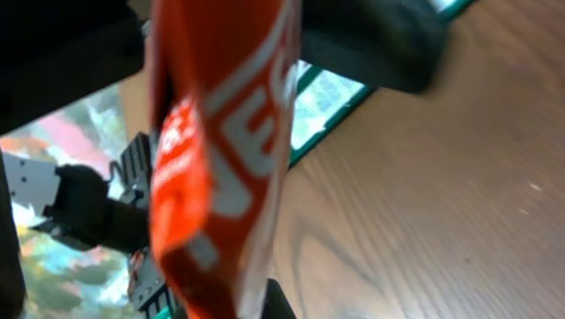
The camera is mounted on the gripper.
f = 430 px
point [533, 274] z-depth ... 28.7 centimeters
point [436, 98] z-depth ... 38.0 centimeters
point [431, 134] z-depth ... 37.0 centimeters
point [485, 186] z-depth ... 32.7 centimeters
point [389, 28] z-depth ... 8.0 centimeters
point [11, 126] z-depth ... 11.4 centimeters
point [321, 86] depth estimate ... 45.1 centimeters
